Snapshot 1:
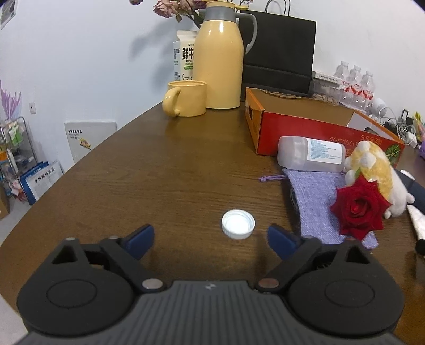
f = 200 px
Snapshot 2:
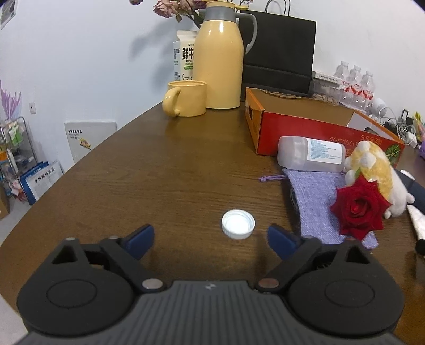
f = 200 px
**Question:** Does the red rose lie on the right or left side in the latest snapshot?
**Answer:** Right.

